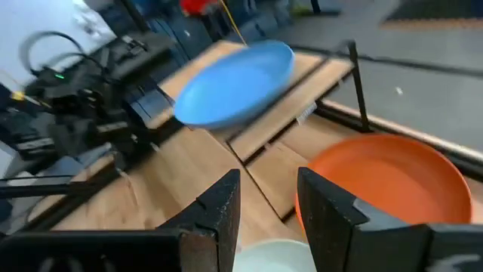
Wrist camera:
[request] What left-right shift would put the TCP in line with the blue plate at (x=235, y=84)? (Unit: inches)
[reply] 1.1 to the left
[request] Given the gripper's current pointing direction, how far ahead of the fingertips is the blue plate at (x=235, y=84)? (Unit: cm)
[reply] 29.1
